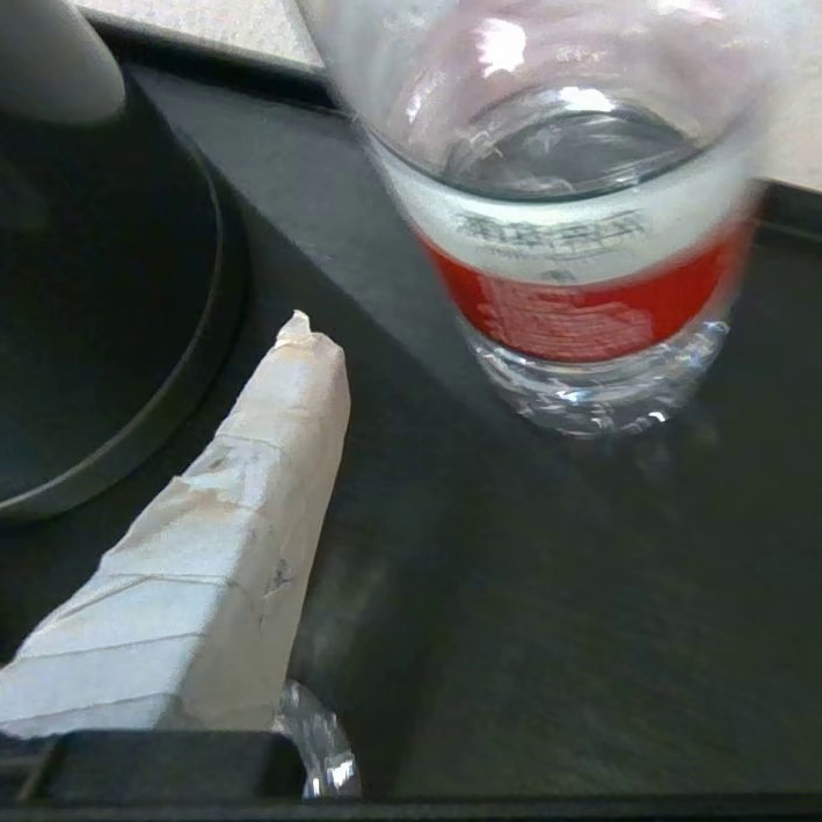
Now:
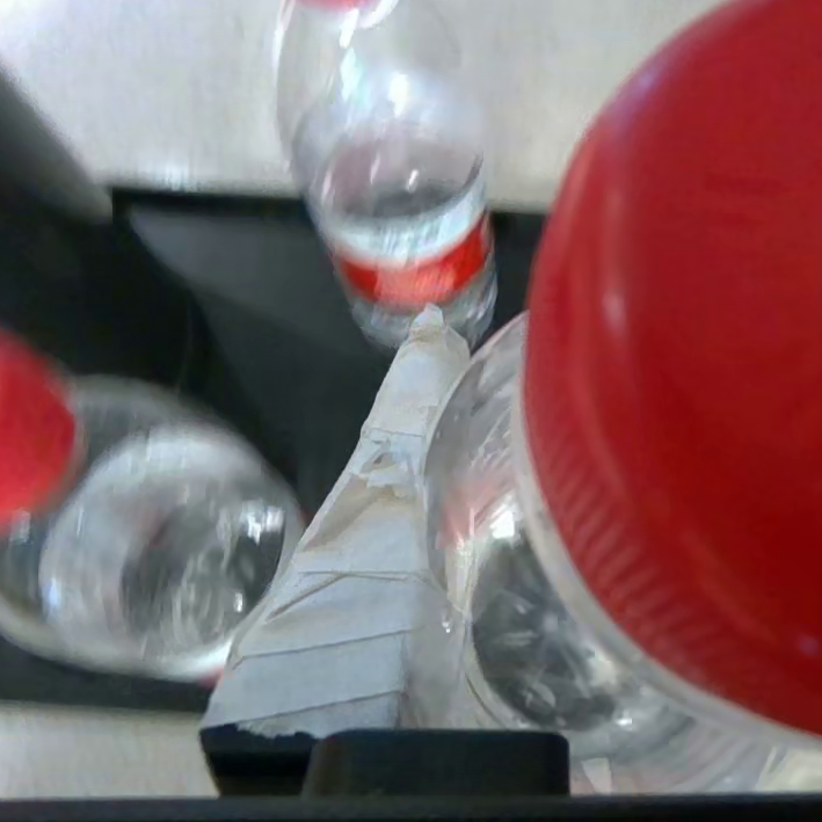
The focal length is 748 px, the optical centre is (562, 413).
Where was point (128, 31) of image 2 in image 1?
out of view
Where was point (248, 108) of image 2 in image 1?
out of view
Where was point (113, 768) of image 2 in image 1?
out of view
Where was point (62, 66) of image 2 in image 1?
out of view
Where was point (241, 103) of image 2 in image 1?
out of view
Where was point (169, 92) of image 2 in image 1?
out of view
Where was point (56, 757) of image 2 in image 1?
out of view
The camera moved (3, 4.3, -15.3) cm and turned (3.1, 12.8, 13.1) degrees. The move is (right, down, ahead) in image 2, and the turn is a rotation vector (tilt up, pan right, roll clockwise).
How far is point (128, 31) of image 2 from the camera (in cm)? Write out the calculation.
Same point in image 1: out of view, so can't triangulate
Depth by eye ≈ 40.5 cm
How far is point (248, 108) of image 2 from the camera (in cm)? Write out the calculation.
Same point in image 1: out of view, so can't triangulate
Depth by eye ≈ 39.0 cm
